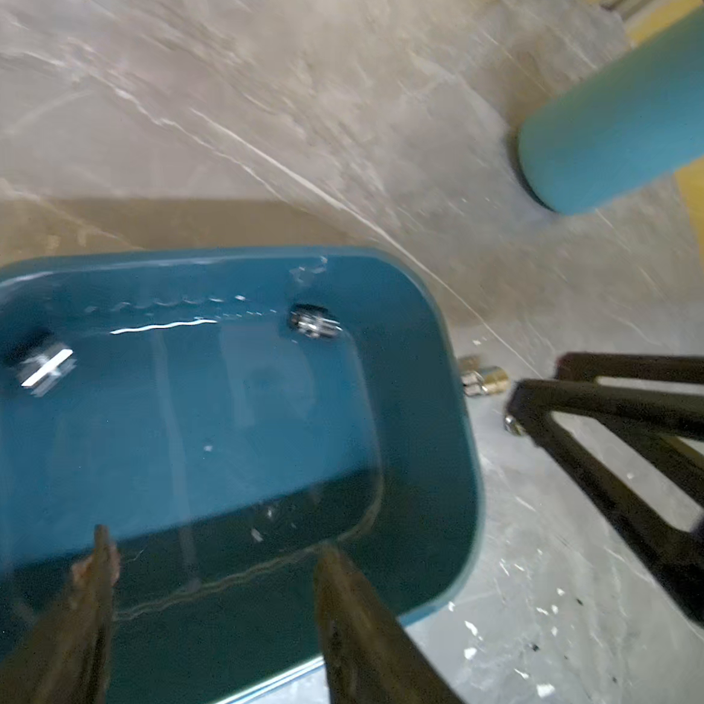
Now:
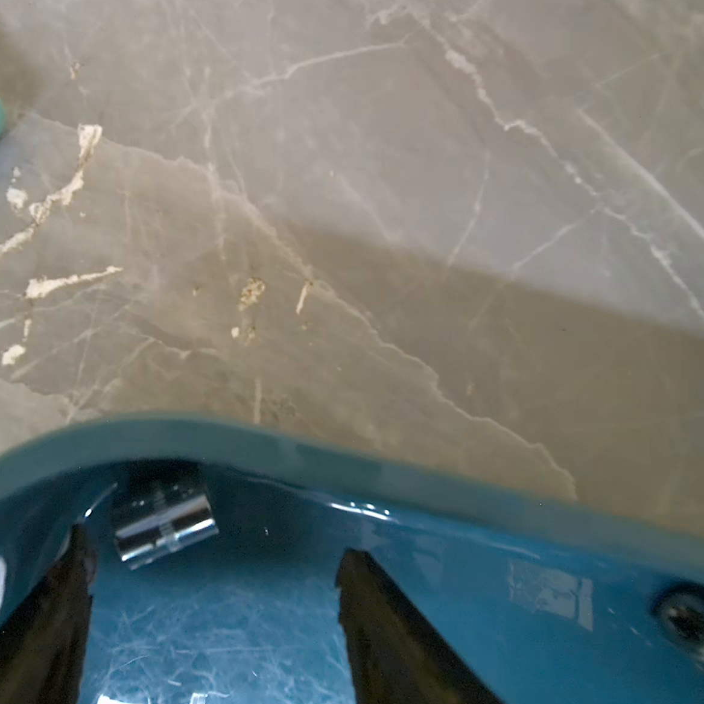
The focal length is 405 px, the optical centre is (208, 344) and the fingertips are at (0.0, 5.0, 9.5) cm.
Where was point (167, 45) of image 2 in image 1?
out of view
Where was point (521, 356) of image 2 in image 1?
[201, 234]
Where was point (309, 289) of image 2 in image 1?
[85, 231]
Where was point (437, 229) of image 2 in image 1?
[141, 183]
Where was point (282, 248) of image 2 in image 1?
[61, 214]
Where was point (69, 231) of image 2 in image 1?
out of view
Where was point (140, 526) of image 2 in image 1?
[32, 370]
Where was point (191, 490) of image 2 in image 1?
[53, 341]
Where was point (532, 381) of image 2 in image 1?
[209, 243]
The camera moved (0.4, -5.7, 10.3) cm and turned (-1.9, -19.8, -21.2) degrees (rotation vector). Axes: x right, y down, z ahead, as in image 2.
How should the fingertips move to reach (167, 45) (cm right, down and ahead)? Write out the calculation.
Match in image 1: out of view, so can't triangulate
Depth by eye ≈ 13.2 cm
Right of the camera ≈ -1.4 cm
Down from the camera ≈ -9.1 cm
From the fingertips = (right, down, depth) - fingertips = (-1.4, -9.1, 13.2) - (0.0, 5.0, 9.5) = (-1.4, -14.1, 3.7) cm
If I closed now, would that point be between the fingertips? no
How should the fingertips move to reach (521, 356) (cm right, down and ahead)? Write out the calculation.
Match in image 1: (201, 234)
Lens distortion: small
Corrected for the turn = (201, 234) rotated by (1.9, 19.8, 21.2) degrees = (391, 243)
Shift in x = 391 - 521 = -130 px
Pixels from centre = 391 - 208 = 183 px
Depth = (focal length · move right - pixels from centre · move ahead) / shift = (405 · 0.4 - 183 · 10.3) / (-130) = (162 - 1884.9) / (-130) = -1722.9 / (-130) = 13.3 cm
Right of the camera = (x - centre x) · depth / focal length = (521 - 208) · 13.3 / 405 = 10.3 cm
Down from the camera = (y - centre y) · depth / focal length = (356 - 344) · 13.3 / 405 = 0.4 cm
From the fingertips = (right, down, depth) - fingertips = (10.3, 0.4, 13.3) - (0.0, 5.0, 9.5) = (10.3, -4.6, 3.8) cm
If I closed now, would that point be between the fingertips? no
